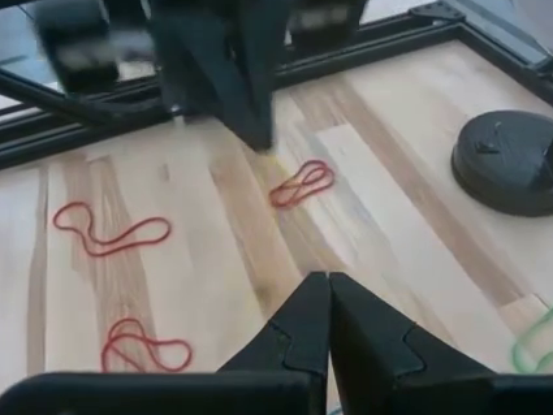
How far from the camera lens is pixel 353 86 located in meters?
0.556

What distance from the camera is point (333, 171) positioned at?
0.455 metres

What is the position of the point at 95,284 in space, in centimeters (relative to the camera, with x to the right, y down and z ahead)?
(-16.6, 7.1, 39.0)

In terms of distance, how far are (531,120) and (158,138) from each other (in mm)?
420

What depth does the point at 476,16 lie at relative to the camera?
2.008 feet

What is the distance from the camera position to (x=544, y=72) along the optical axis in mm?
498

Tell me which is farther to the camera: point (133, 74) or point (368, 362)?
point (133, 74)

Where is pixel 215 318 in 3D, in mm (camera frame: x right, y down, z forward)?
(-51, 93, 354)

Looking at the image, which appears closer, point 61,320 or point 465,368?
point 465,368

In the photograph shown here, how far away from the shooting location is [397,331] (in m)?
0.071

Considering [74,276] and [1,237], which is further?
[1,237]

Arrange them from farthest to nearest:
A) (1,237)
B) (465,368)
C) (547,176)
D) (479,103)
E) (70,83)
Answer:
1. (479,103)
2. (1,237)
3. (547,176)
4. (70,83)
5. (465,368)

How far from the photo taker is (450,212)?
401 millimetres

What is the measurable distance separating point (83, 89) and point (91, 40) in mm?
37

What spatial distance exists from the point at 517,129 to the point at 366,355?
16.95 inches

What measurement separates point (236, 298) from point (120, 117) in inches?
11.68

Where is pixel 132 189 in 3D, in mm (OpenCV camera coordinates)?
(-159, -20, 469)

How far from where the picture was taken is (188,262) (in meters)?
0.395

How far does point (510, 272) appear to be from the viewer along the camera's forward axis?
352mm

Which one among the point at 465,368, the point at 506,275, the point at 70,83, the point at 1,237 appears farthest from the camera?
the point at 1,237

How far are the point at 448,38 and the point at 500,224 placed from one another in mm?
345

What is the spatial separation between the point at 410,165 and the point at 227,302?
0.240 m

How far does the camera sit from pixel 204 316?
356 millimetres
